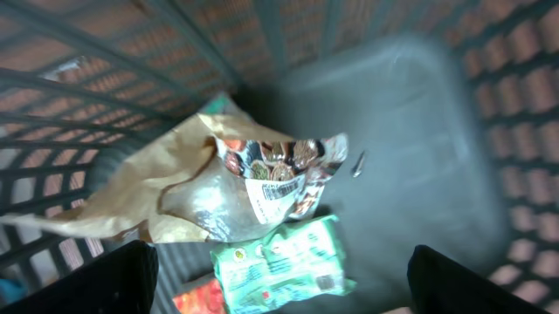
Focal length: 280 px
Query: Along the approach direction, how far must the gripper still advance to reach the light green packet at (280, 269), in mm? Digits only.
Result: 108
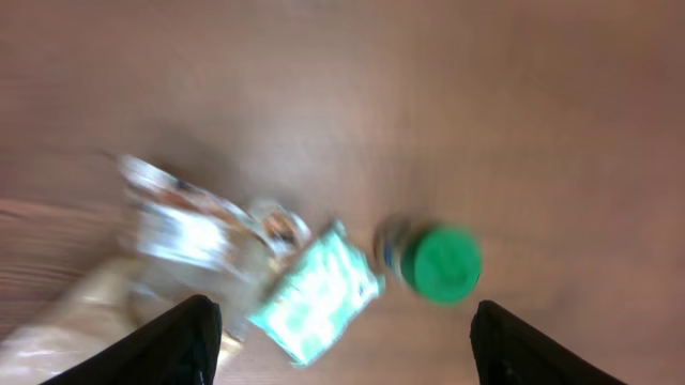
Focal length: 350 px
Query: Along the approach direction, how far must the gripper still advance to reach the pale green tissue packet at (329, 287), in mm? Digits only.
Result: 181
